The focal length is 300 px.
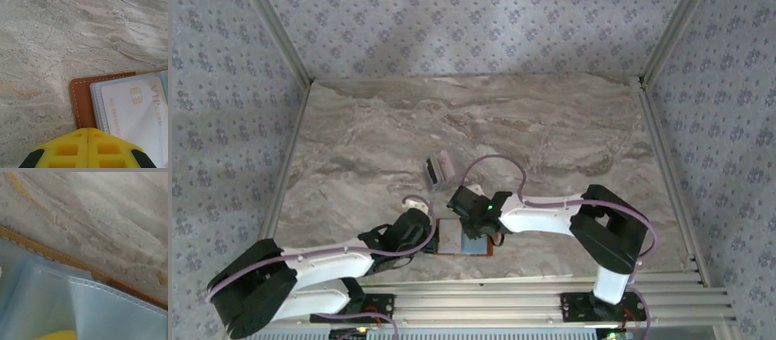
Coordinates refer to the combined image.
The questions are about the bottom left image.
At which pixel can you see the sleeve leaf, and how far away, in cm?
(119, 313), 9.3 cm

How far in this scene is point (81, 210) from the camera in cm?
9.7

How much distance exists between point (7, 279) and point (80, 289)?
0.072ft

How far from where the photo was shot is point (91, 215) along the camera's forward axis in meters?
0.10

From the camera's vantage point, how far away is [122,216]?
0.313 ft

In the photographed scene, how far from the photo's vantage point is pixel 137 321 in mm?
93

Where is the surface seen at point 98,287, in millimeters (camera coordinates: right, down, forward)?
(5, 9, 93)

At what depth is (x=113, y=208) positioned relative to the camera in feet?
0.31

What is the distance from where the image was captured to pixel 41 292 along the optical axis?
93 mm

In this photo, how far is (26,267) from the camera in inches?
3.68

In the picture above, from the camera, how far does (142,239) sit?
96mm

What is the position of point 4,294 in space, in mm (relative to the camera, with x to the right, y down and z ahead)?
(-23, 11, 93)

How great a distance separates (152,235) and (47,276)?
35 millimetres
